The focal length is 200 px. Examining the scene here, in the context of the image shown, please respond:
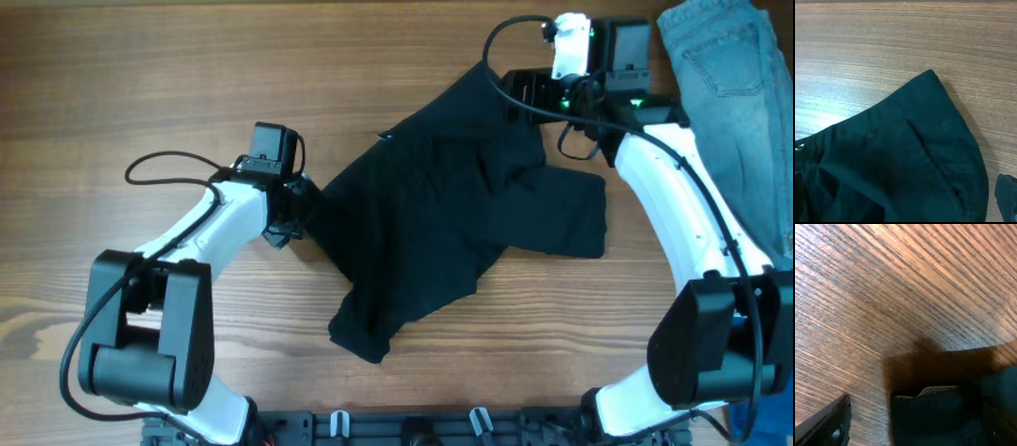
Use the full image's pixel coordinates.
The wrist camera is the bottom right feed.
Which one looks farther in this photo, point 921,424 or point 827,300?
point 921,424

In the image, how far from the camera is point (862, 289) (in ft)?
0.279

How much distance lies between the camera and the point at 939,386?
0.106 meters

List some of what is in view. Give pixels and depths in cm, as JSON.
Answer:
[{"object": "shorts", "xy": [935, 418], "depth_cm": 10.6}]

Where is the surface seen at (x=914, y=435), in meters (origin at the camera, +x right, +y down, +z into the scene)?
(0.005, 0.054, 0.107)

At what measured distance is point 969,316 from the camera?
0.098 metres

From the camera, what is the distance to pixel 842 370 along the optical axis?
0.094 meters

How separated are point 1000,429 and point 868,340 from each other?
0.065 meters

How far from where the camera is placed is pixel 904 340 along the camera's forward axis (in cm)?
9.5

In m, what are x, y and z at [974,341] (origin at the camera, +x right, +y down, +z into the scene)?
(0.036, 0.003, 0.104)

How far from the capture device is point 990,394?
11.1cm

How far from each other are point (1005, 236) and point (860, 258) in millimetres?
67

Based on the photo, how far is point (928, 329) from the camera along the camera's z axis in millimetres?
96

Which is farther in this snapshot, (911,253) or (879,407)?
(879,407)

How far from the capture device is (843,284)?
0.083 metres

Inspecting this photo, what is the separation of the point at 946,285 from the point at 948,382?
0.168 ft

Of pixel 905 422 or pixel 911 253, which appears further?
pixel 905 422

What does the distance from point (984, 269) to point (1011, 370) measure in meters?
0.060
